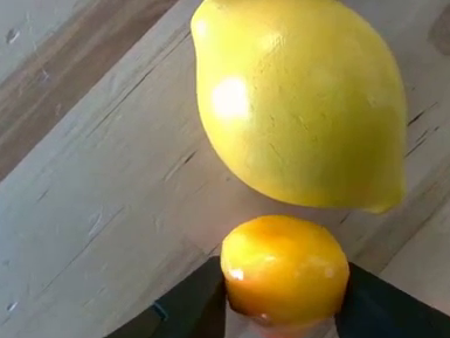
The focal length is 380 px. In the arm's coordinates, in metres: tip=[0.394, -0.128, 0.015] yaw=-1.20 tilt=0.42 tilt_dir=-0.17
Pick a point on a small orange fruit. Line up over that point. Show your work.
Small orange fruit: at (284, 271)
Going straight down, the gripper lands at: (275, 279)
Error right in the picture ≈ -0.005 m (as if seen from straight overhead; perspective puts the point's pixel right of the landing spot)
Error up in the picture ≈ 0.006 m
Picture right, in the arm's axes = (cos(yaw), sin(yaw)) = (cos(-1.20), sin(-1.20)) = (0.362, -0.932)
Picture up, in the arm's axes = (-sin(yaw), cos(yaw)) = (0.932, 0.362)
Move = error right · picture right + error up · picture up = -0.005 · (0.362, -0.932) + 0.006 · (0.932, 0.362) = (0.004, 0.007) m
New position = tip + move = (0.394, -0.128) + (0.004, 0.007) = (0.398, -0.121) m
Length of the move = √(0.004² + 0.007²) = 0.008 m
Lined up already (within 0.02 m)? 0.008 < 0.02, so yes
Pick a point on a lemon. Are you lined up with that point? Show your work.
Lemon: at (299, 99)
Going straight down, the gripper lands at: (275, 279)
Error right in the picture ≈ -0.005 m (as if seen from straight overhead; perspective puts the point's pixel right of the landing spot)
Error up in the picture ≈ 0.042 m
Picture right, in the arm's axes = (cos(yaw), sin(yaw)) = (cos(-1.20), sin(-1.20)) = (0.362, -0.932)
Picture up, in the arm's axes = (-sin(yaw), cos(yaw)) = (0.932, 0.362)
Move = error right · picture right + error up · picture up = -0.005 · (0.362, -0.932) + 0.042 · (0.932, 0.362) = (0.037, 0.020) m
New position = tip + move = (0.394, -0.128) + (0.037, 0.020) = (0.431, -0.108) m
Length of the move = √(0.037² + 0.020²) = 0.042 m
Lined up (within 0.02 m)? 0.042 ≥ 0.02, so no
